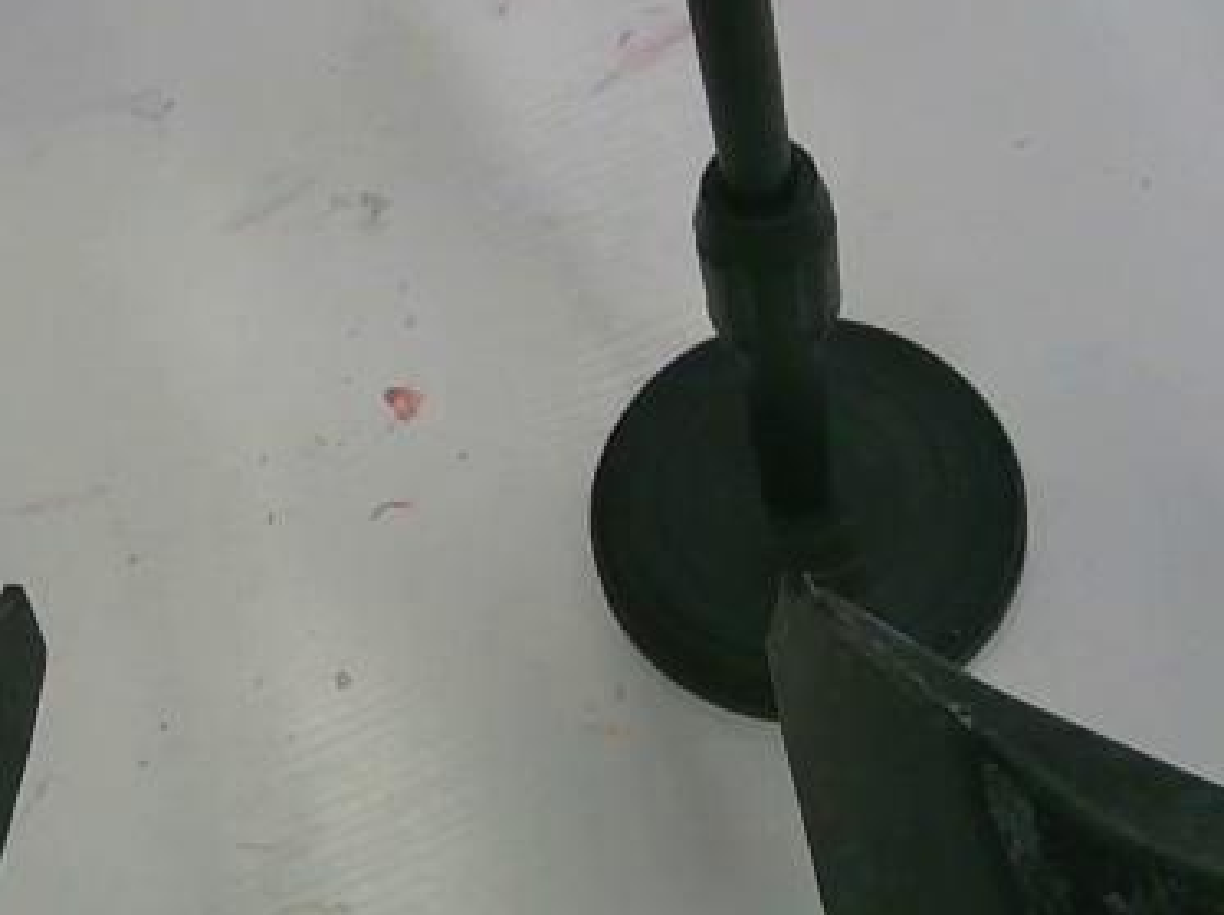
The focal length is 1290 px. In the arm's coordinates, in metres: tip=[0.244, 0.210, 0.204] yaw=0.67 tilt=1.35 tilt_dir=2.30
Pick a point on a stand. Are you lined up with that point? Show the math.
Stand: pixel (808, 444)
Spot straight below the gripper: (628, 881)
Error right in the image ~ 0.054 m
Error up in the image ~ 0.081 m
Image right, in the arm's axes = (cos(yaw), sin(yaw)) = (cos(0.67), sin(0.67)) = (0.784, 0.621)
Image up, in the arm's axes = (-sin(yaw), cos(yaw)) = (-0.621, 0.784)
Move = error right * image right + error up * image up = 0.054 * (0.784, 0.621) + 0.081 * (-0.621, 0.784) = (-0.008, 0.097) m
Goal = tip + move = (0.244, 0.210) + (-0.008, 0.097) = (0.236, 0.307) m
Distance to move = sqrt((-0.008)**2 + 0.097**2) = 0.097 m
Lined up (within 0.02 m)? 0.097 >= 0.02, so no
